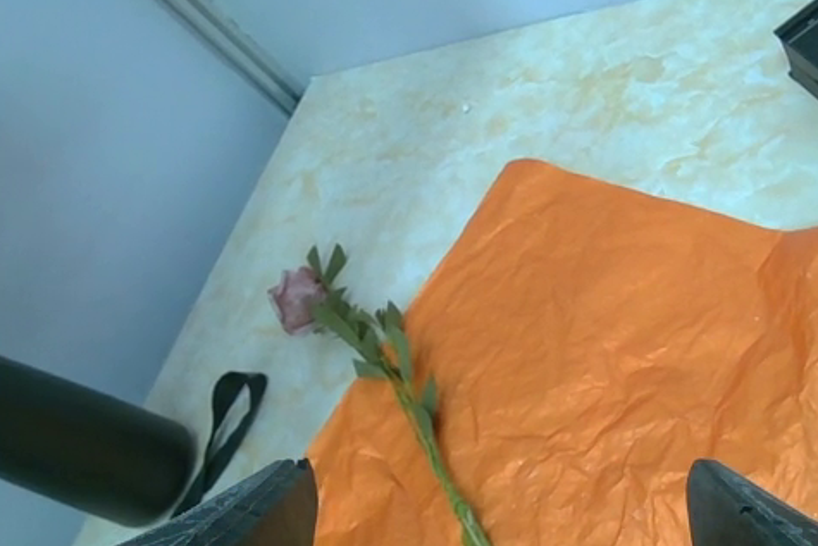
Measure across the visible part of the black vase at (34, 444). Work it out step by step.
Real size ≈ 8.4 cm
Opposite edges: (19, 484), (60, 380)
Size in pixels = sqrt((60 - 19)^2 + (484 - 380)^2) = 112 px
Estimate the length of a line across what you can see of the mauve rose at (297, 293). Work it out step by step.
Real size ≈ 5.1 cm
Opposite edges: (288, 273), (312, 328)
Size in pixels = sqrt((312 - 288)^2 + (328 - 273)^2) = 60 px
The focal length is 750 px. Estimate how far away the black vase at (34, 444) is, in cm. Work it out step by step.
Depth = focal length * real size / size in pixels = 750 * 8.4 / 112 = 56.2 cm
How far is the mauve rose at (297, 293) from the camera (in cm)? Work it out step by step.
Depth = focal length * real size / size in pixels = 750 * 5.1 / 60 = 63.7 cm
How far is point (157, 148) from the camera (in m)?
0.792
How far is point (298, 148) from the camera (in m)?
0.808
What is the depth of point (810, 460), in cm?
34.8
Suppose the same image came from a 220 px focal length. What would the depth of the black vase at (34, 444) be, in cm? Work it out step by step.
Depth = focal length * real size / size in pixels = 220 * 8.4 / 112 = 16.5 cm
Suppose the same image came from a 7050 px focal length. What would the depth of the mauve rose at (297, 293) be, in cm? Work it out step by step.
Depth = focal length * real size / size in pixels = 7050 * 5.1 / 60 = 599.2 cm
